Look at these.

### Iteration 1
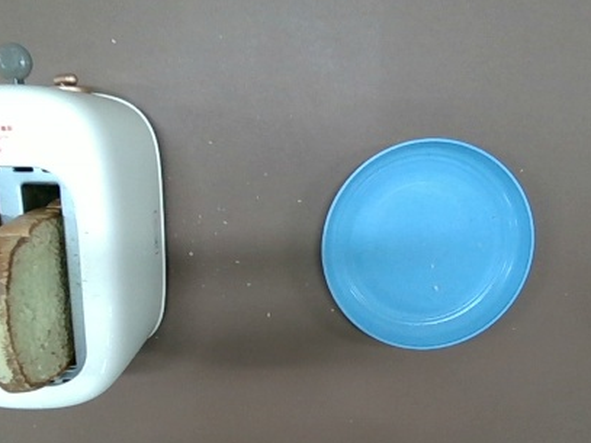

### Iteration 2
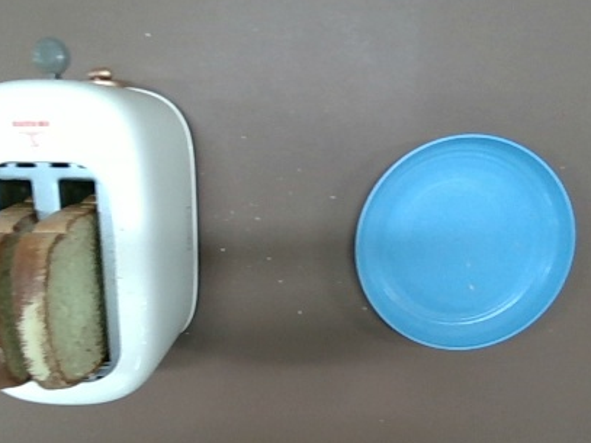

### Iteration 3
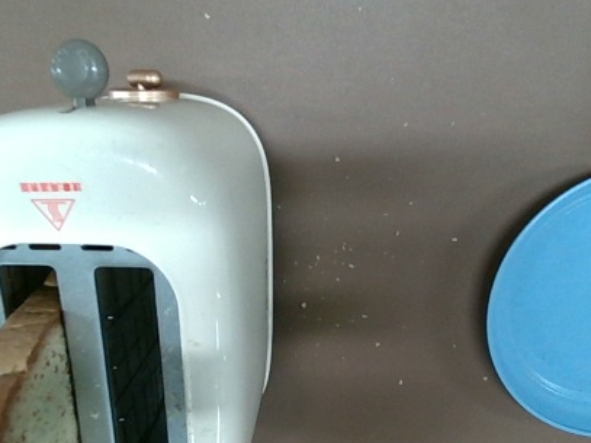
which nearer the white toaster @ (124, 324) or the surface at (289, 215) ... The white toaster @ (124, 324).
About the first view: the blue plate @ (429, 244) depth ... 0.54 m.
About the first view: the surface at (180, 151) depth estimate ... 0.52 m.
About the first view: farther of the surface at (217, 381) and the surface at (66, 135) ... The surface at (217, 381).
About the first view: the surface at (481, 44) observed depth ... 0.52 m.
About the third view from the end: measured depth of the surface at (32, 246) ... 0.34 m.
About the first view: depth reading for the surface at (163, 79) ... 0.51 m.
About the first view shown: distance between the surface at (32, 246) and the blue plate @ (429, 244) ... 0.35 m.
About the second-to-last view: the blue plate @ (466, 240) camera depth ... 0.52 m.
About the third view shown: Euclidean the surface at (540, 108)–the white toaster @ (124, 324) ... 0.28 m.
